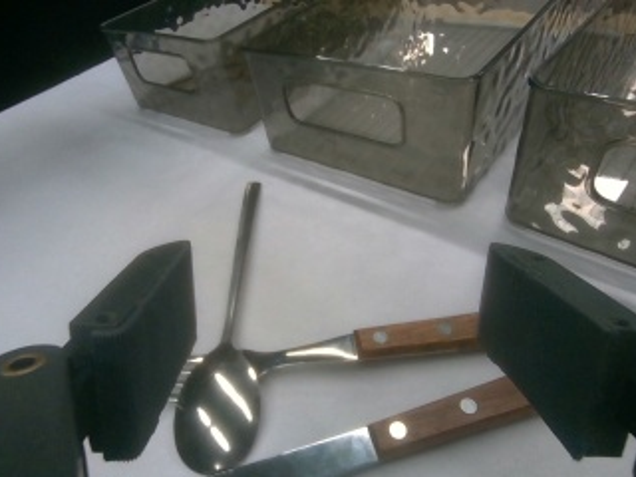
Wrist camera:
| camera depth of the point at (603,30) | 239 mm |
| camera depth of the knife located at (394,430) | 157 mm |
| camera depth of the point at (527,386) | 86 mm |
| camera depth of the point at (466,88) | 198 mm |
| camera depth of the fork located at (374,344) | 178 mm |
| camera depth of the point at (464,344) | 179 mm |
